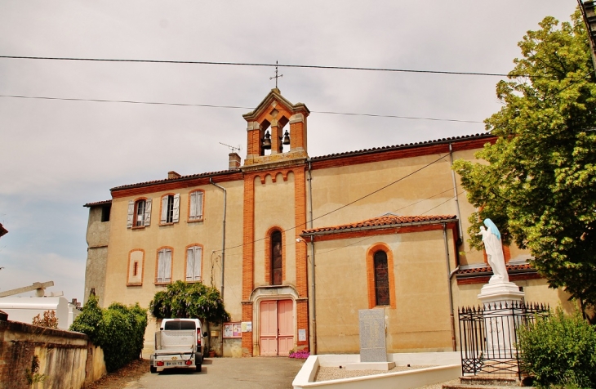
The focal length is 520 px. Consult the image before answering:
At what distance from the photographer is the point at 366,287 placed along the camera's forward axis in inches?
781

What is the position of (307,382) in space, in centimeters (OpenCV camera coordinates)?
(21, 426, 1190)

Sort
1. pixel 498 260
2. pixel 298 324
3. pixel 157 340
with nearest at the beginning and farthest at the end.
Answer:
pixel 498 260
pixel 157 340
pixel 298 324

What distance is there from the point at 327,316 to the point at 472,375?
30.0 ft

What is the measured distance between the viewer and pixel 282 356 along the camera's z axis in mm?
23141

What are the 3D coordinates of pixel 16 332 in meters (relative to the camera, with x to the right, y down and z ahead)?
(-5.10, 2.50, 9.50)

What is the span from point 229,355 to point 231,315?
1.79 m

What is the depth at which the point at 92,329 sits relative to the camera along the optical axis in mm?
14508

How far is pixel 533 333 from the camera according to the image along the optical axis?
9938 mm

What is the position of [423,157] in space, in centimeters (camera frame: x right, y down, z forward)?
(562, -167, 2350)

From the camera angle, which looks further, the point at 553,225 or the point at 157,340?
the point at 157,340

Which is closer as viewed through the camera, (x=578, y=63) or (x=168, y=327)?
(x=578, y=63)

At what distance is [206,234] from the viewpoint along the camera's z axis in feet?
87.8

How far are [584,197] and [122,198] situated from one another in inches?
934

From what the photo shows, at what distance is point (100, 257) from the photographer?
28969 millimetres

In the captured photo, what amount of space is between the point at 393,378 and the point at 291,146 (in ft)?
51.0

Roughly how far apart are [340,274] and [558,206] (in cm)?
907

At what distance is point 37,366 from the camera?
404 inches

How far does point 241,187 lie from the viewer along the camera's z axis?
26797 mm

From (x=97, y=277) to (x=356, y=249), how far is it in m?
15.8

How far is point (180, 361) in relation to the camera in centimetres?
1697

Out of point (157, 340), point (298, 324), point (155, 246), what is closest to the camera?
point (157, 340)

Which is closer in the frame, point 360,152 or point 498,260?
point 498,260
